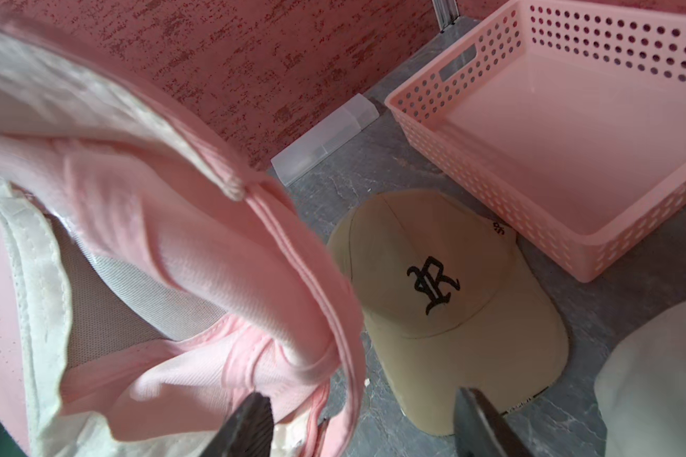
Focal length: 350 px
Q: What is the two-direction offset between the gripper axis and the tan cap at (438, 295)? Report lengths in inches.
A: 2.8 inches right; 4.7 inches down
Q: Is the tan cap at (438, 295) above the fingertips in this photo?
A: yes
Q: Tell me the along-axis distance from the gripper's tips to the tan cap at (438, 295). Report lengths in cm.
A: approximately 19.4 centimetres
